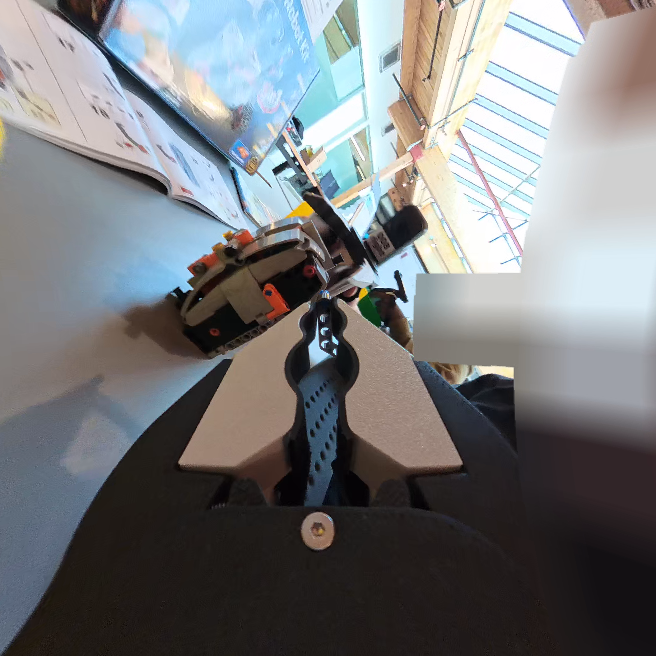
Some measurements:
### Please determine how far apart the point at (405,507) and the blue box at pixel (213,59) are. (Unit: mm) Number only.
493

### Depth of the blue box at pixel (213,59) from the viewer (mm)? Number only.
353

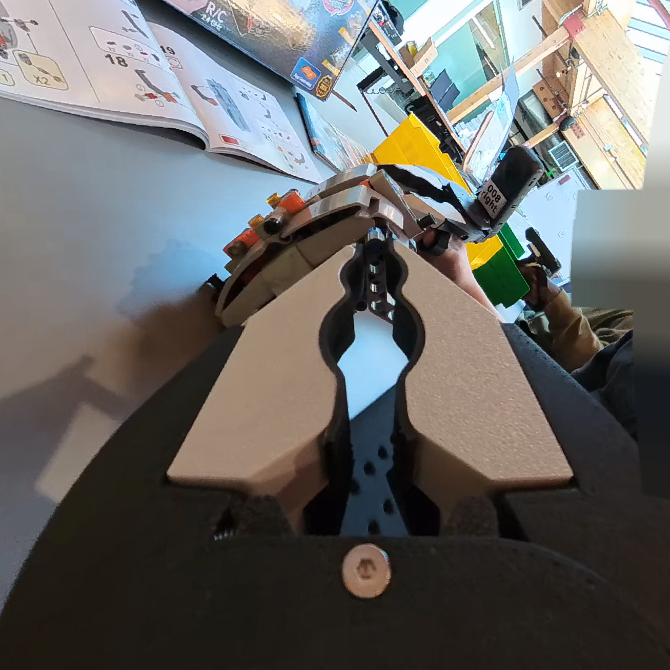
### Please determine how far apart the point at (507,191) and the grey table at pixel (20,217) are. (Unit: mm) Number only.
416

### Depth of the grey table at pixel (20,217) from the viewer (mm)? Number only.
182

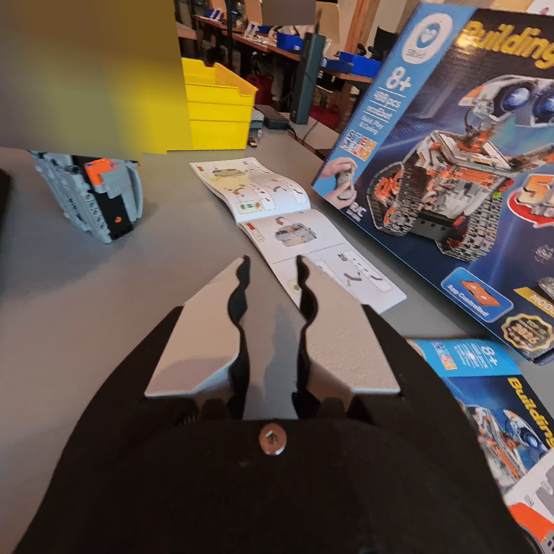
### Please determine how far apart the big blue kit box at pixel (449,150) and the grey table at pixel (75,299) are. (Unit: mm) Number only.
380

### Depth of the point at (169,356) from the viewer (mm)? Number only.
73

